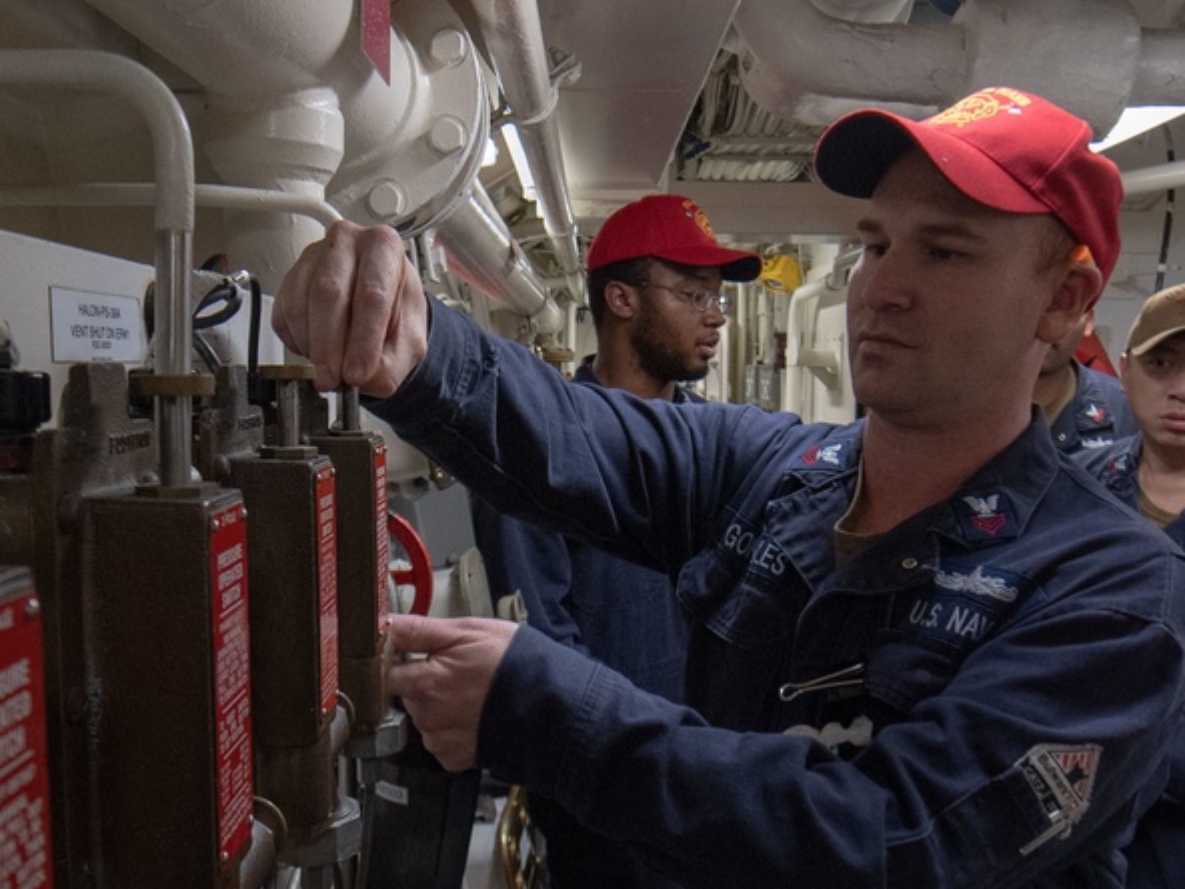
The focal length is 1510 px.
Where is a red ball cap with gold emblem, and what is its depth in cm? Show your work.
Location: (989, 161)
Edges: (829, 129), (1121, 189)
Apparent span = sqrt((1121 - 829)^2 + (189 - 129)^2) = 298 px
Actual span: about 22.2 cm
Distance from the camera = focal length * actual span / apparent span = 1510 * 22.2 / 298 = 112.5 cm
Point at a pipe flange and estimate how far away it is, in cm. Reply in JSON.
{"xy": [423, 121], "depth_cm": 127.7}
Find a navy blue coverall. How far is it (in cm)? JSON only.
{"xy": [591, 863], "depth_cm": 196.3}
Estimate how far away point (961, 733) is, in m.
0.995
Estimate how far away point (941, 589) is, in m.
1.073
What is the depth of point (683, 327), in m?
2.066
